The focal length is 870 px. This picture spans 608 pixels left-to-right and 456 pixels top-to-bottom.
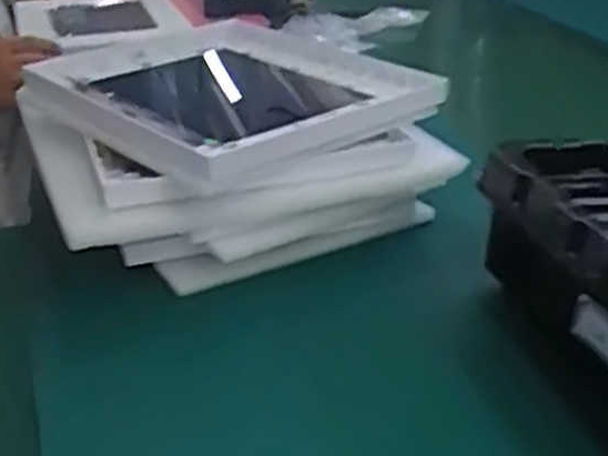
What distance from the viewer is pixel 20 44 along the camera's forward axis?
116.0 cm

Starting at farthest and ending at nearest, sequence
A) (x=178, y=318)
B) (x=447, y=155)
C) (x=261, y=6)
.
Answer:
1. (x=261, y=6)
2. (x=447, y=155)
3. (x=178, y=318)

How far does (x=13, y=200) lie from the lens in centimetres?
138.0

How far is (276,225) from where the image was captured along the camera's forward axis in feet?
2.245

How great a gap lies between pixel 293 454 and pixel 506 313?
0.620ft

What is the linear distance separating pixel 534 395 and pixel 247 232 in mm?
244

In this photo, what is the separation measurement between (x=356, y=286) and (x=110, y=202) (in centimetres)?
20.7

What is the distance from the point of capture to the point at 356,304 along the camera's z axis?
0.699 m

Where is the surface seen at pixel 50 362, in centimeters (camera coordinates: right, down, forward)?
(-17.3, 9.2, 59.0)

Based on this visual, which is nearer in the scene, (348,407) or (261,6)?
(348,407)

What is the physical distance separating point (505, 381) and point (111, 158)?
13.76 inches

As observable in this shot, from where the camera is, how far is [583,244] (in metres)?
0.510

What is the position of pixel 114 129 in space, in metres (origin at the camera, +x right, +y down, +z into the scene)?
(-0.155, -0.081, 0.708)

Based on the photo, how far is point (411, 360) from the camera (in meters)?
0.669

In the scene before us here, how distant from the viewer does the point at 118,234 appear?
62.5 centimetres

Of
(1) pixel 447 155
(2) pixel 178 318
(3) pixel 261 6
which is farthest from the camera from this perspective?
(3) pixel 261 6

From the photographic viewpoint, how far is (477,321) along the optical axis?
66.4cm

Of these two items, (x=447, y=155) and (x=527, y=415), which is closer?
(x=527, y=415)

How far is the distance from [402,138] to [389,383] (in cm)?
19.9

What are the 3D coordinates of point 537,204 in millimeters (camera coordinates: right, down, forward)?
(148, -15, 562)

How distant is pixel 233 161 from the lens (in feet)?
2.019

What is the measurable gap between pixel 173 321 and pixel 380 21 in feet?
2.862

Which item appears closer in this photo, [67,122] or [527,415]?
[527,415]
